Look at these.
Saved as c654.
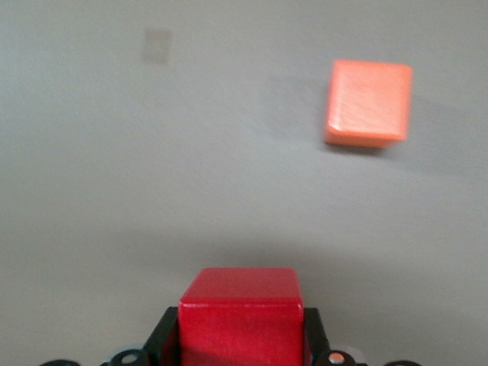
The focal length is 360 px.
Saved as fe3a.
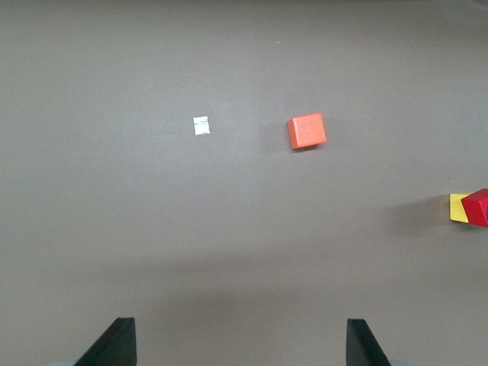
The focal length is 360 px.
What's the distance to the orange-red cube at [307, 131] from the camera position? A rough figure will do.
58 cm
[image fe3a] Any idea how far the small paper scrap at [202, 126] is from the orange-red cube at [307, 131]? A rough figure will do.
18 cm
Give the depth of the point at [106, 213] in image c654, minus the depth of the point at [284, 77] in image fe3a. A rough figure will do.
-32 cm
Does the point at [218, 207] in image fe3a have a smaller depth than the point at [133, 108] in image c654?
No
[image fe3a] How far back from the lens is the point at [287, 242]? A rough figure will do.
63 cm
